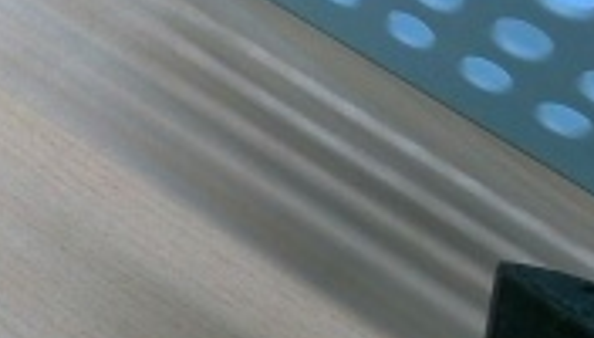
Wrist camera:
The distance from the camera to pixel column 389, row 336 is 150 mm.
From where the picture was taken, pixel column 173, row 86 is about 157 mm away.
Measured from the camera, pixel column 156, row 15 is 160 mm away.
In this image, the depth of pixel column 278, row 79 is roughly 160 mm.
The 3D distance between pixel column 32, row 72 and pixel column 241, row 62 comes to 45 mm.
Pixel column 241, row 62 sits 160 mm from the camera.
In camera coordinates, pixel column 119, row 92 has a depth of 155 mm.
